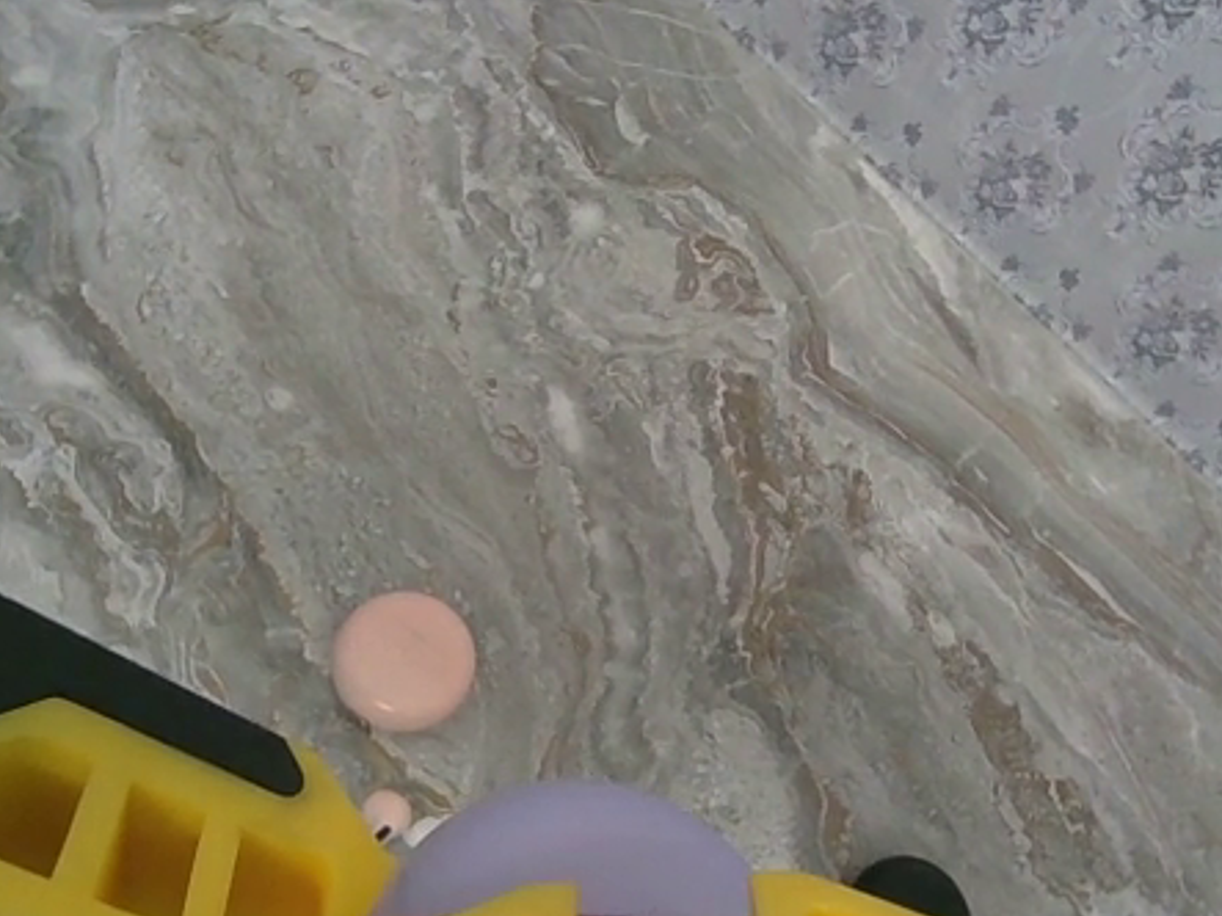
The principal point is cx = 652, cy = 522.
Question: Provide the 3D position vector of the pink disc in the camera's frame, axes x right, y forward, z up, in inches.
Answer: (-3.4, 14.6, -1.9)

